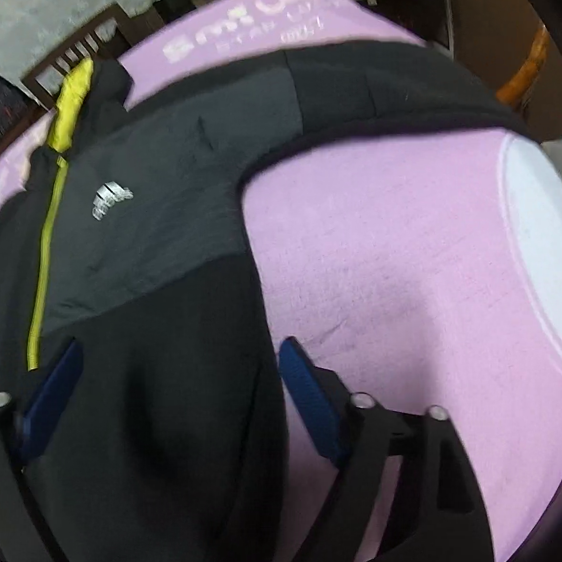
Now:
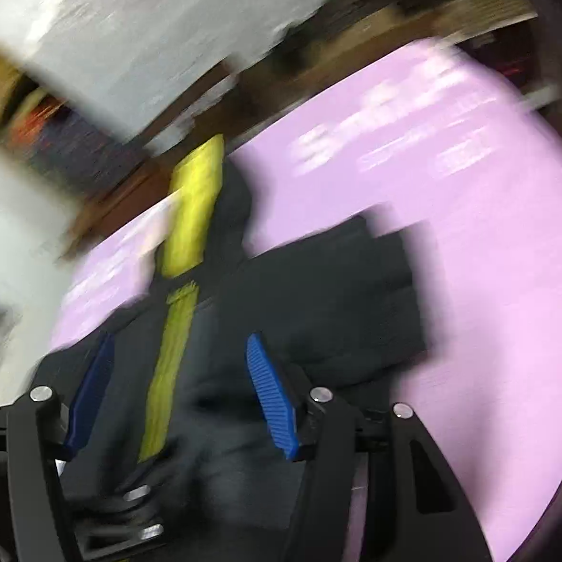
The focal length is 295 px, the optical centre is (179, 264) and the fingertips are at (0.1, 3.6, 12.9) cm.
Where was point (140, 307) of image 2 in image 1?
[23, 195]
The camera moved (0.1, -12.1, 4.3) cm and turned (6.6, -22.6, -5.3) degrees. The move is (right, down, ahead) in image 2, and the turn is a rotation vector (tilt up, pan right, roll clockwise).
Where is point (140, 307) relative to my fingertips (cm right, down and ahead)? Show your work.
In image 1: (23, 195)
Lens distortion: too large to triangulate
Depth by eye ≈ 37.1 cm
Right of the camera ≈ -5.0 cm
Down from the camera ≈ 5.6 cm
Offset = (right, down, depth) − fingertips = (-5.0, 5.6, 37.1) − (0.1, 3.6, 12.9) = (-5.1, 2.0, 24.2) cm
Would the fingertips close on that exact spot? no
